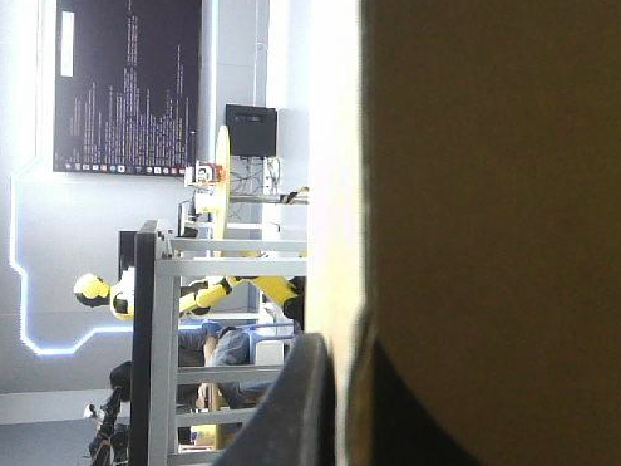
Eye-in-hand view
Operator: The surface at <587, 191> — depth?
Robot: 101mm
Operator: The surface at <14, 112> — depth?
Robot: 3766mm
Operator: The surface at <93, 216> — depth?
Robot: 3886mm
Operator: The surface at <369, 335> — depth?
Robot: 99mm
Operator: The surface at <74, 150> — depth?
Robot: 3786mm
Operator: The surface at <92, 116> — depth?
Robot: 3780mm
